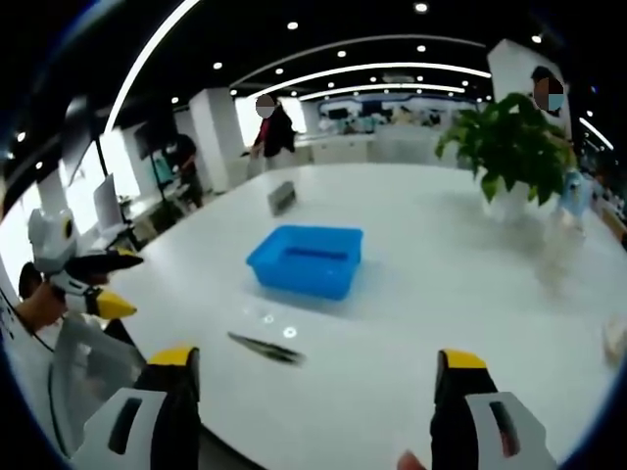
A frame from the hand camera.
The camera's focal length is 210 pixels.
- The point at (182, 332) — depth?
- 0.275 metres
- distance from camera to the point at (469, 351)?
- 0.179 metres
- Which one is more in the foreground, the point at (293, 340) or the point at (283, 270)?
- the point at (293, 340)
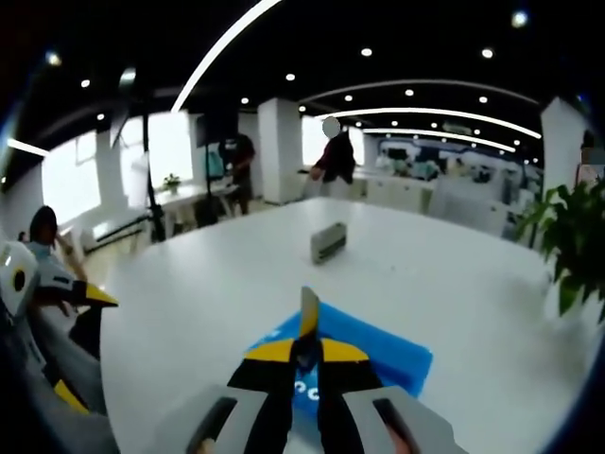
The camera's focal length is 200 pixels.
- The point at (412, 168) — depth?
- 4.385 metres
- distance from camera to the point at (269, 318)?
- 0.304 metres
- Which one is more in the foreground, the point at (442, 189) or the point at (374, 158)?
- the point at (442, 189)
